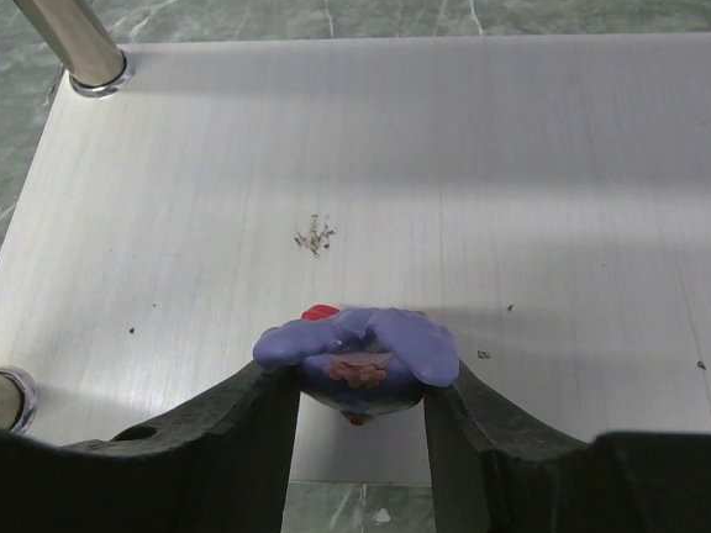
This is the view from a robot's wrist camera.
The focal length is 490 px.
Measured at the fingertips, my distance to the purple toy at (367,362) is 3.2 cm.
